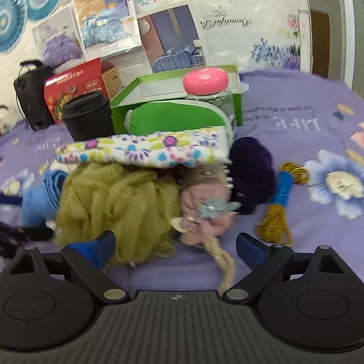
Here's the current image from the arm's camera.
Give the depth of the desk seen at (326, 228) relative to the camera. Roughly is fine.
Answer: Around 17 cm.
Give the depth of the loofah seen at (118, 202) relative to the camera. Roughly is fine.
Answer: Around 15 cm.
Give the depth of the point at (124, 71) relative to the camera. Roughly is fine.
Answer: Around 61 cm.
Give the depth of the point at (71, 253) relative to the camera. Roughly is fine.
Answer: Around 8 cm.
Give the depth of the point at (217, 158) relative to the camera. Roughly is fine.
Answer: Around 16 cm.
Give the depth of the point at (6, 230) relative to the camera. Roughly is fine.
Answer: Around 15 cm.
